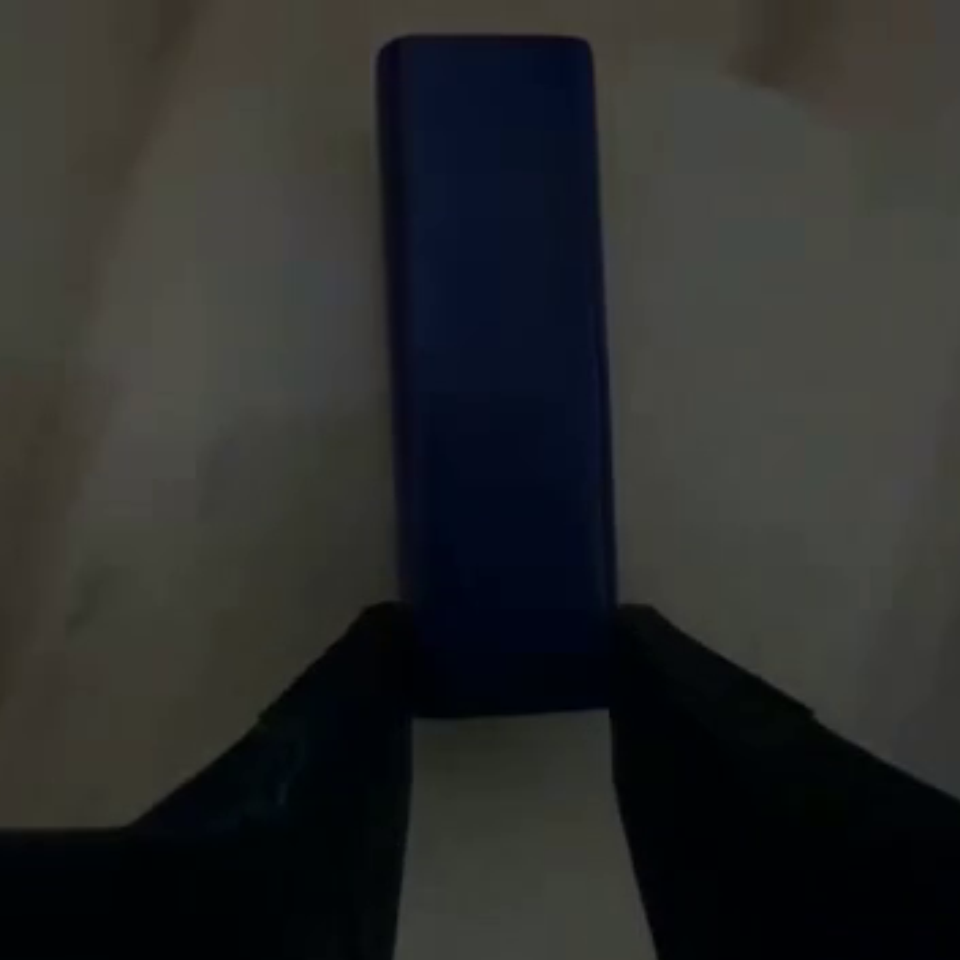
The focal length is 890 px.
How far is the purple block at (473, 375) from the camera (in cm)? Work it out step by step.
Actual span ≈ 2.5 cm
Opposite edges: (392, 379), (607, 369)
Span in pixels = √((607 − 392)² + (379 − 369)²) = 215 px
Distance = focal length × actual span ÷ span in pixels = 890 × 2.5 ÷ 215 = 10.3 cm
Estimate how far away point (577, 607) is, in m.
0.102
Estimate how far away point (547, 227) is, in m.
0.102
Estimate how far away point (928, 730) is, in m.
0.120
